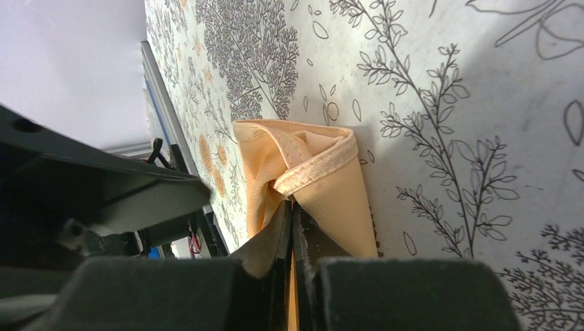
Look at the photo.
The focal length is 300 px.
Prompt: Quick sanity check: the surface at (527, 47) more than 3 centimeters out from the camera?
Options: No | Yes
Response: Yes

Prompt: Which one's nearer, the surface at (509, 105) or the surface at (111, 290)?
Options: the surface at (509, 105) | the surface at (111, 290)
Response: the surface at (111, 290)

Prompt: Find which of the surface at (40, 176) and the surface at (54, 27) lies farther from the camera.
Options: the surface at (40, 176) | the surface at (54, 27)
Response: the surface at (54, 27)

Prompt: What's the camera's distance to the surface at (215, 74)?
Options: 11.9 centimeters | 23.0 centimeters
Response: 23.0 centimeters

